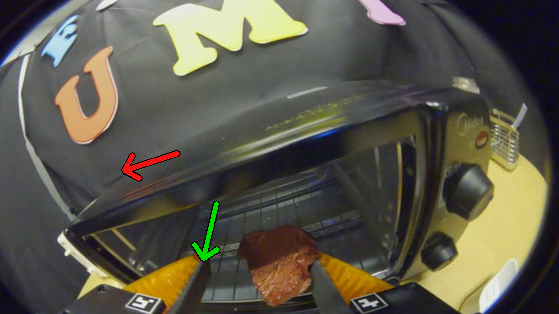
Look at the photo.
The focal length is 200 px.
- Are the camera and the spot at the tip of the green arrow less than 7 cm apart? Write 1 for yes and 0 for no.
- 0
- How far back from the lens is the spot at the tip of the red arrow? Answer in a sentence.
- The camera is separated from the spot at the tip of the red arrow by 45 cm.
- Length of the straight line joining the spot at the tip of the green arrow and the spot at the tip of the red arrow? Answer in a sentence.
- The distance from the spot at the tip of the green arrow to the spot at the tip of the red arrow is 53 cm.
